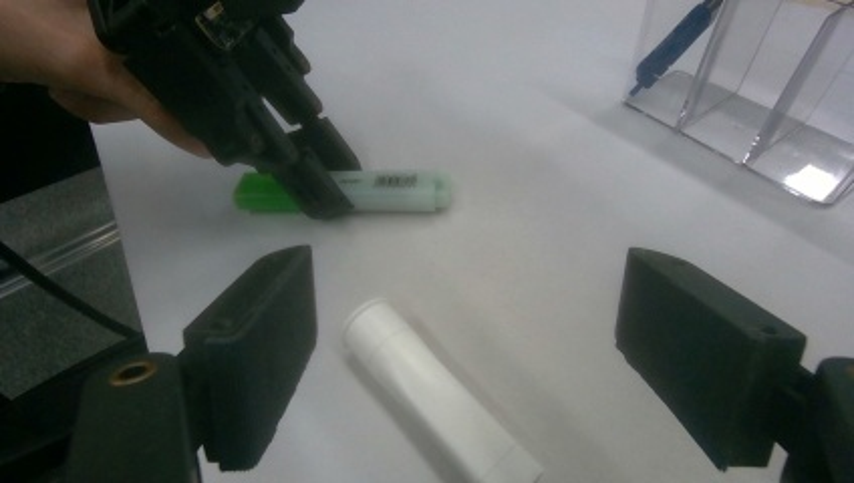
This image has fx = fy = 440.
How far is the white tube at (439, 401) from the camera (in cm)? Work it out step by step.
Real span ~ 2.0 cm
Edge pixels: (419, 421), (460, 382)
Apparent span = sqrt((460 - 419)**2 + (421 - 382)**2) = 57 px
Distance = focal length * real span / apparent span = 440 * 2.0 / 57 = 15.4 cm
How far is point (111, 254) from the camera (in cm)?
120.2
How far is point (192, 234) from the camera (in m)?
0.249
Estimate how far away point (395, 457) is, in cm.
16.3
